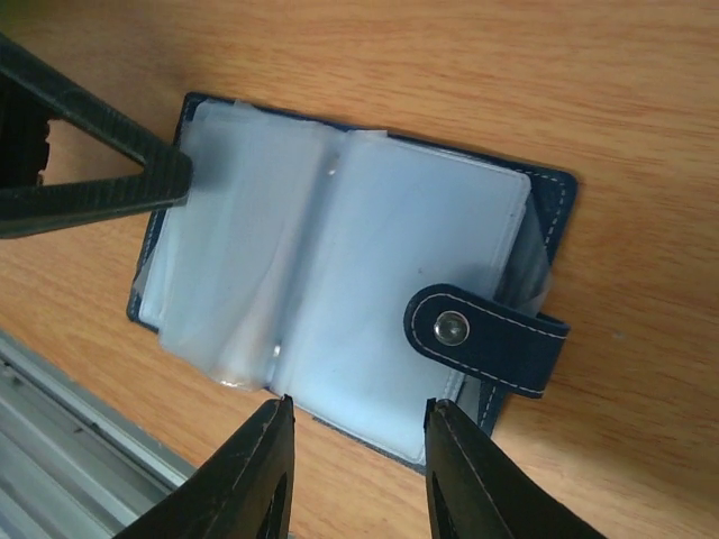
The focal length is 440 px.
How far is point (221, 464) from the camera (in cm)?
6.5
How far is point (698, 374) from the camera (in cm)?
11.5
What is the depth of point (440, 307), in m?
0.118
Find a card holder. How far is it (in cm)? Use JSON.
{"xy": [335, 255], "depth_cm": 14.9}
